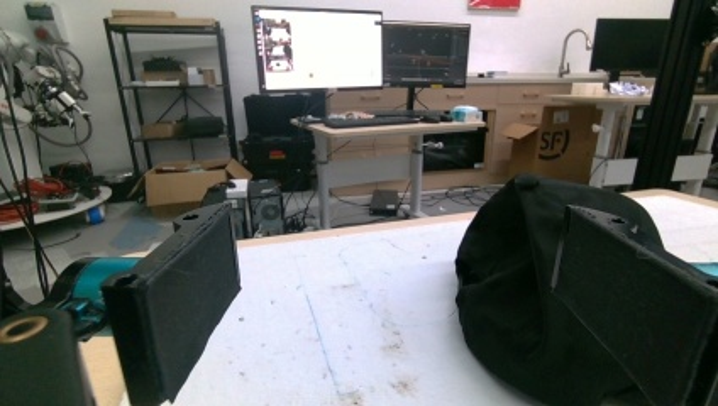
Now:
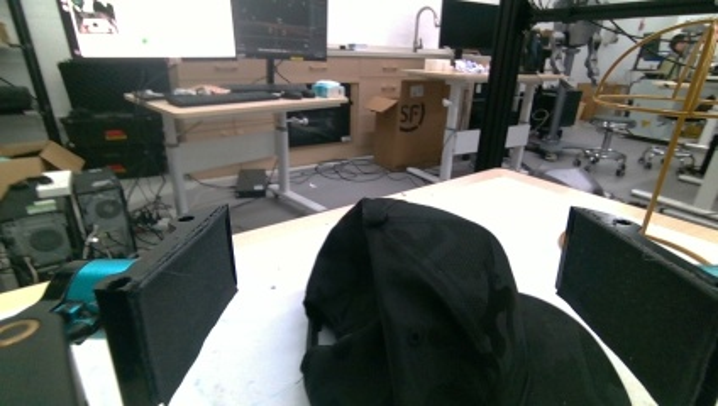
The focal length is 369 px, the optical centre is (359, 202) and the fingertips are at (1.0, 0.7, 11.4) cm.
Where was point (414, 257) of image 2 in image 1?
[562, 210]
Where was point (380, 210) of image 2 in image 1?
[533, 177]
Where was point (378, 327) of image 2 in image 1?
[528, 264]
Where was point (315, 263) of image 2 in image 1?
[465, 234]
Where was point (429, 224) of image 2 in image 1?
[576, 190]
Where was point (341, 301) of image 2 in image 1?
[488, 263]
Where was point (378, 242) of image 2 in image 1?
[530, 199]
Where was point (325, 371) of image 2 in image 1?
[479, 298]
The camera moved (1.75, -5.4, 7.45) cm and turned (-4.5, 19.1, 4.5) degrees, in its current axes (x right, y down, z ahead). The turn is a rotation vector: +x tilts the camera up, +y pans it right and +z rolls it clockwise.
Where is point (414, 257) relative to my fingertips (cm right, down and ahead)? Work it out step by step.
Same point in image 1: (562, 210)
Lens distortion: small
Corrected for the turn = (562, 210) rotated by (4.5, -19.1, -4.5) degrees = (421, 172)
Disparity in y = 172 - 257 = -85 px
Pixels from centre = 172 - 202 = -30 px
Depth = (focal length * move down - pixels from centre * move ahead) / disparity = (369 * (-5.4) - (-30) * 7.45) / (-85) = (-1992.6 - (-223.5)) / (-85) = -1769.1 / (-85) = 20.8 cm
Right of the camera = (x - centre x) * depth / focal length = (414 - 359) * 20.8 / 369 = 3.1 cm
Down from the camera = (y - centre y) * depth / focal length = (257 - 202) * 20.8 / 369 = 3.1 cm
Offset = (right, down, depth) - fingertips = (3.1, 3.1, 20.8) - (1.0, 0.7, 11.4) = (2.1, 2.4, 9.4) cm
Between the fingers? no
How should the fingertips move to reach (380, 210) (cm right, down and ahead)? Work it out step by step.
Same point in image 1: (533, 177)
Lens distortion: small
Corrected for the turn = (533, 177) rotated by (4.5, -19.1, -4.5) degrees = (396, 143)
Disparity in y = 143 - 210 = -67 px
Pixels from centre = 143 - 202 = -59 px
Depth = (focal length * move down - pixels from centre * move ahead) / disparity = (369 * (-5.4) - (-59) * 7.45) / (-67) = (-1992.6 - (-439.55)) / (-67) = -1553.05 / (-67) = 23.2 cm
Right of the camera = (x - centre x) * depth / focal length = (380 - 359) * 23.2 / 369 = 1.3 cm
Down from the camera = (y - centre y) * depth / focal length = (210 - 202) * 23.2 / 369 = 0.5 cm
Offset = (right, down, depth) - fingertips = (1.3, 0.5, 23.2) - (1.0, 0.7, 11.4) = (0.3, -0.2, 11.8) cm
Between the fingers? no
